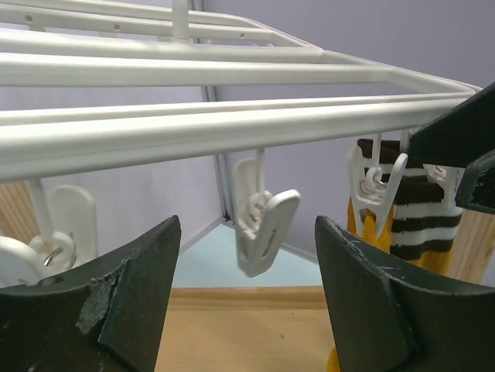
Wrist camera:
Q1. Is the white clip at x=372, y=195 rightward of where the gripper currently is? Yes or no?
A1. yes

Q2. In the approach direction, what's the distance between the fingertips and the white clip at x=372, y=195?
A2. roughly 0.029 m

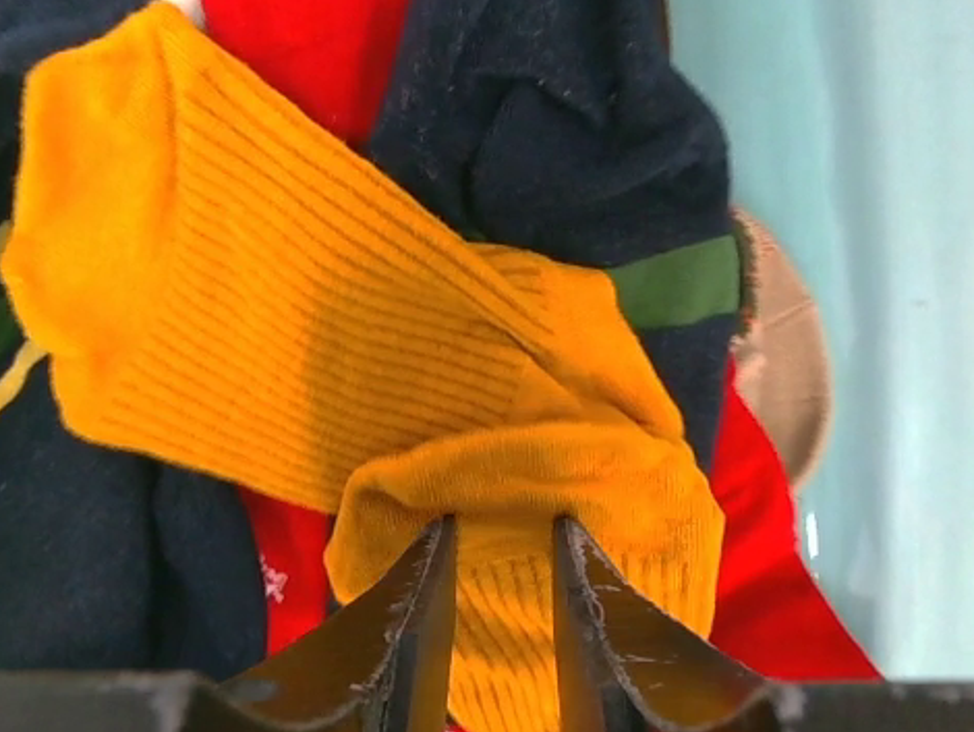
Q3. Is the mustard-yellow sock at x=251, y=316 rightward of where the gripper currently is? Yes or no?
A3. no

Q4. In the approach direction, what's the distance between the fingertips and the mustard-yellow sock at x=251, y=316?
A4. roughly 0.018 m

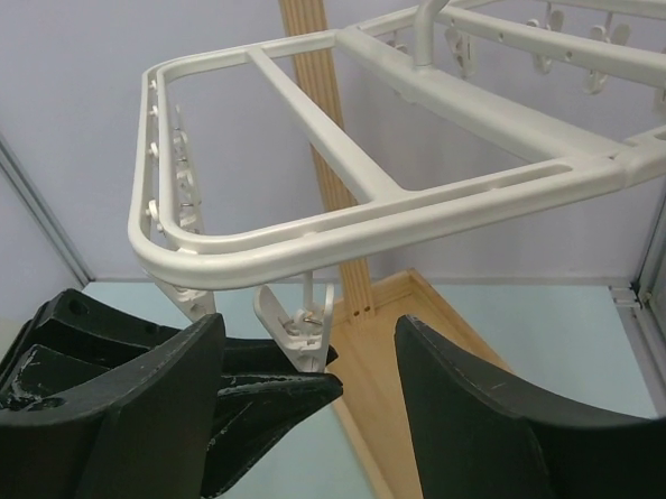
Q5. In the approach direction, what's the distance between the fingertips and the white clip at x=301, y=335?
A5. roughly 0.014 m

